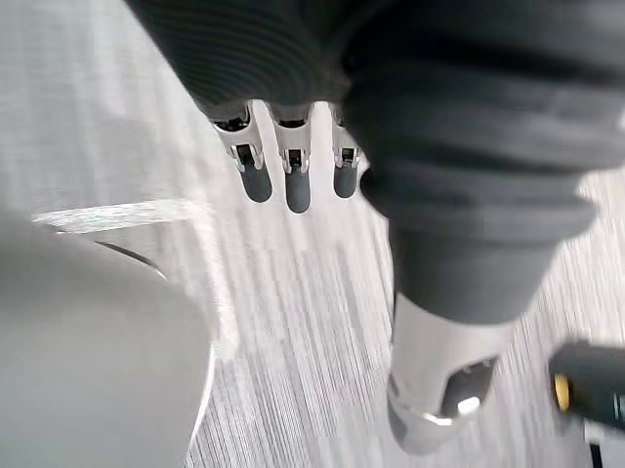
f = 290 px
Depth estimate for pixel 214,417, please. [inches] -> Pixel 214,417 sits 19 in from the camera.
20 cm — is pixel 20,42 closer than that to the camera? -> No.
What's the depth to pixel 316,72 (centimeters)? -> The range from the camera to pixel 316,72 is 7 cm.
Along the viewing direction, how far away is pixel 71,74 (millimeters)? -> In this image, the depth of pixel 71,74 is roughly 397 mm.
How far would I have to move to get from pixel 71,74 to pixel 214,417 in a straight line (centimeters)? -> Pixel 71,74 and pixel 214,417 are 55 cm apart.
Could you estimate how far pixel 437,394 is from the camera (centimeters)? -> In this image, the depth of pixel 437,394 is roughly 7 cm.
